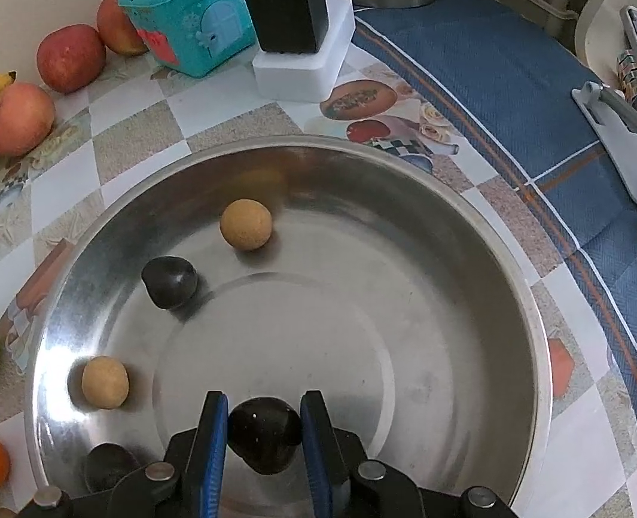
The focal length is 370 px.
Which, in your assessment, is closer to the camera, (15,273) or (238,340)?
(238,340)

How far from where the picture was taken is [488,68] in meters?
0.241

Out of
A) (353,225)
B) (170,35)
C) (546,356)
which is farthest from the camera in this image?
(170,35)

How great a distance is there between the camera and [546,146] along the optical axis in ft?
0.673

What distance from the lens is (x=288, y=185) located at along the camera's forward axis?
0.184 meters

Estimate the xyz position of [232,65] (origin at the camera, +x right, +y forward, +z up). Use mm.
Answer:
(-62, 262, 159)

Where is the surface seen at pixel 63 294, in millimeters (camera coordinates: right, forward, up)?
(-128, 153, -15)

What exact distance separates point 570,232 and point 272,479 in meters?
0.207

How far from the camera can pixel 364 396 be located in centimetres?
15.3

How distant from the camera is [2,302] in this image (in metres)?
0.189

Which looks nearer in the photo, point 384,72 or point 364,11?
point 384,72

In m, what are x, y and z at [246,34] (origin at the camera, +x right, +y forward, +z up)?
(-0.050, 0.257, 0.187)

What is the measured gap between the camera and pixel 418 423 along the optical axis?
0.475ft

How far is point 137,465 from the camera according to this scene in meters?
0.134

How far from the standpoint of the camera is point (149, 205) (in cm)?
17.3

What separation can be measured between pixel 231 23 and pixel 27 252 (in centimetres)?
23.1

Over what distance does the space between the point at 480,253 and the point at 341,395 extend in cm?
8.6

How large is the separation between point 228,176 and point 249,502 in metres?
0.158

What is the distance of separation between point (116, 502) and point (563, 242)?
22.6 cm

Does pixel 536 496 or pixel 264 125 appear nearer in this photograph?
pixel 536 496

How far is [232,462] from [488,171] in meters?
0.207

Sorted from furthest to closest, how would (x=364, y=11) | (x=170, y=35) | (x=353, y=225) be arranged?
1. (x=364, y=11)
2. (x=170, y=35)
3. (x=353, y=225)

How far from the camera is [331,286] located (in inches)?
6.90
